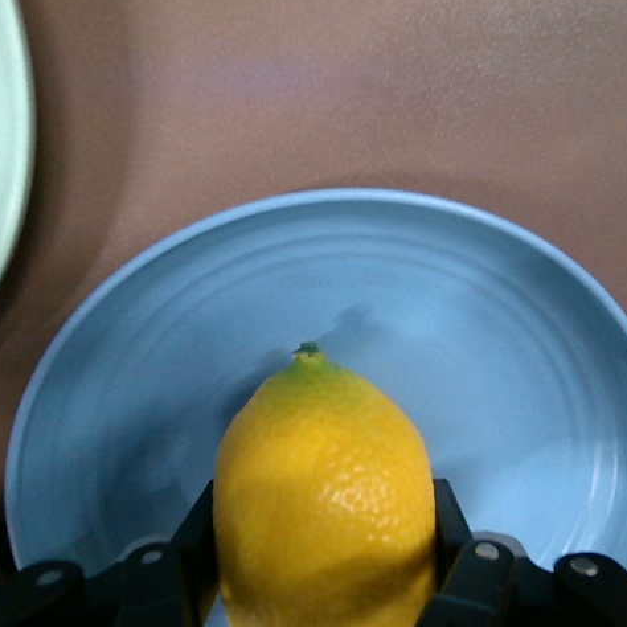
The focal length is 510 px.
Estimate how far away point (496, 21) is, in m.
0.141
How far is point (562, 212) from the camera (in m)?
0.157
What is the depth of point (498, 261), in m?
0.146
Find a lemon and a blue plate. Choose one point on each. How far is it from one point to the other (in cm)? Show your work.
Lemon: pixel (324, 494), depth ≈ 10.6 cm
Blue plate: pixel (521, 372), depth ≈ 15.7 cm
Offset across the image ≈ 6.0 cm
Depth offset = 15.7 - 10.6 = 5.1 cm
Straight-line distance = √(offset across the image² + depth offset²) = √(6.0² + 5.1²) = 7.9 cm
